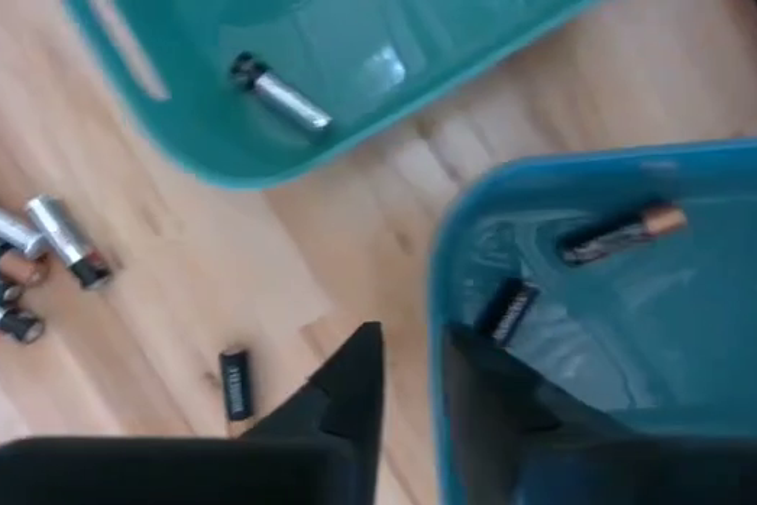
distance from fingertips to the silver battery @ x=280, y=88 - 6 inches.
